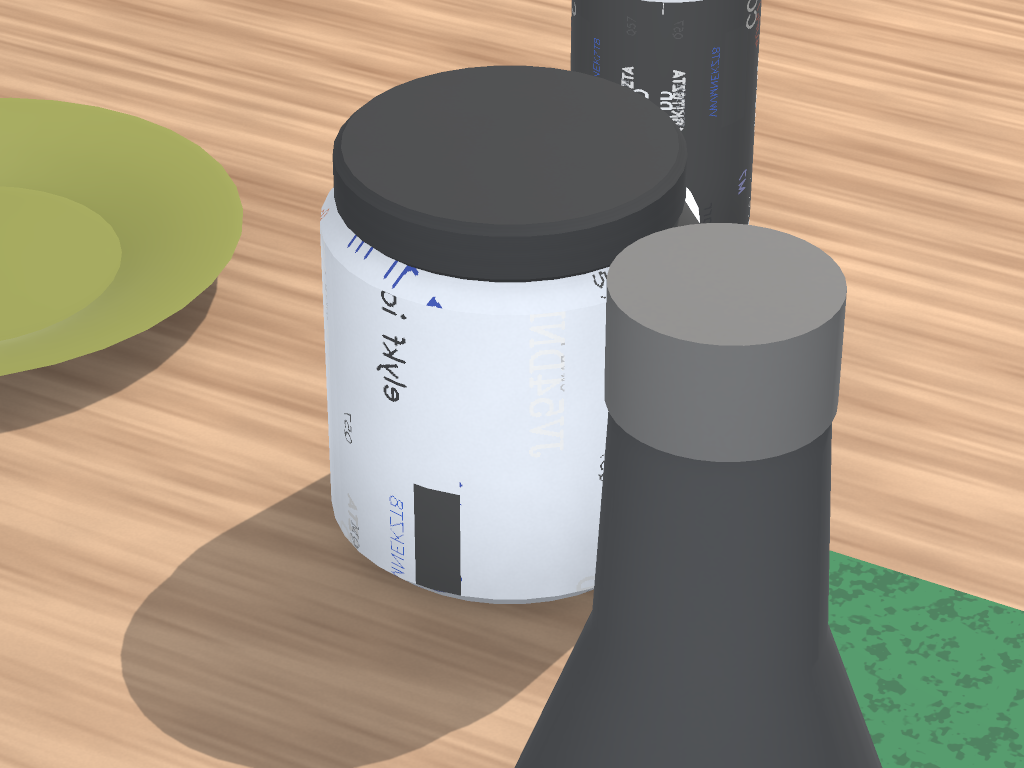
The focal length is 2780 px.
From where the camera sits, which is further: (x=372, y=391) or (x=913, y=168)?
(x=913, y=168)

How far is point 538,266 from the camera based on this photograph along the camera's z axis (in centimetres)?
61.7

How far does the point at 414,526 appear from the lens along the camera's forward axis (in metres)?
0.659

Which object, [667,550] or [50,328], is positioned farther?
[50,328]

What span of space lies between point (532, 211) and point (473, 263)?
18 millimetres

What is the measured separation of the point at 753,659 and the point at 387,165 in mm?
294

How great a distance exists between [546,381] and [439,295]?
0.104ft

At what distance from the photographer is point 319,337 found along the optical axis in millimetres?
773

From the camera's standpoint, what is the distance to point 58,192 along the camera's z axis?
833 mm

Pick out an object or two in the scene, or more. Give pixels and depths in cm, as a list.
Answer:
- jar (483,319): 62.1 cm

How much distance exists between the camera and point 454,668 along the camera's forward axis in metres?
0.650

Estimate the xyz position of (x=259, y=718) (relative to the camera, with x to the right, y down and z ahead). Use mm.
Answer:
(-58, 76, 635)

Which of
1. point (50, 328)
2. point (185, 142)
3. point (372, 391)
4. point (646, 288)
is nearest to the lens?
point (646, 288)

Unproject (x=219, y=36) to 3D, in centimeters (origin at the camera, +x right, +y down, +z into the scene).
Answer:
(-9.8, -11.7, 93.3)

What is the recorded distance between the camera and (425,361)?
0.631 metres

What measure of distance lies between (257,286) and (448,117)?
156 mm

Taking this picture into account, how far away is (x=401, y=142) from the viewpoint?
646 mm

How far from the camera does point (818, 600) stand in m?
0.365
